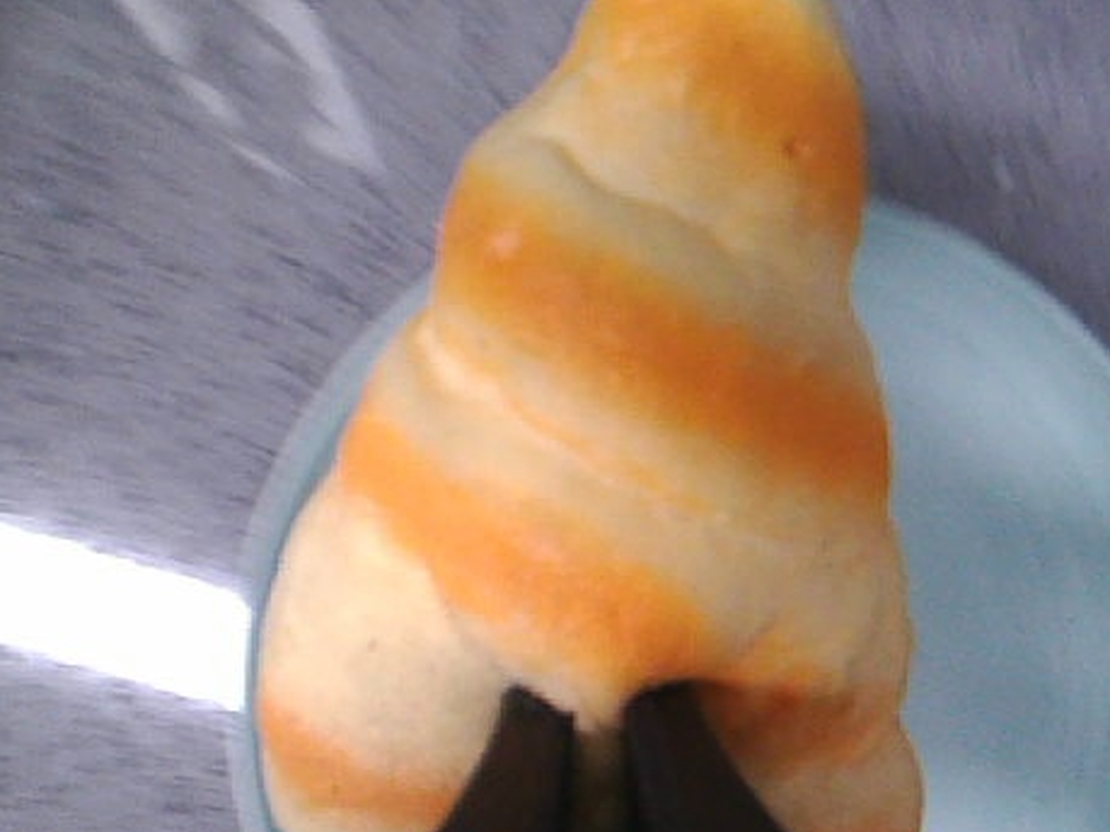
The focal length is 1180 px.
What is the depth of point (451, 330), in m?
0.111
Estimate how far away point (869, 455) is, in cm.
12.2
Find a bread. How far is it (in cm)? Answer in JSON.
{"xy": [608, 484], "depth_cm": 10.5}
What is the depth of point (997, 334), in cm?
23.7
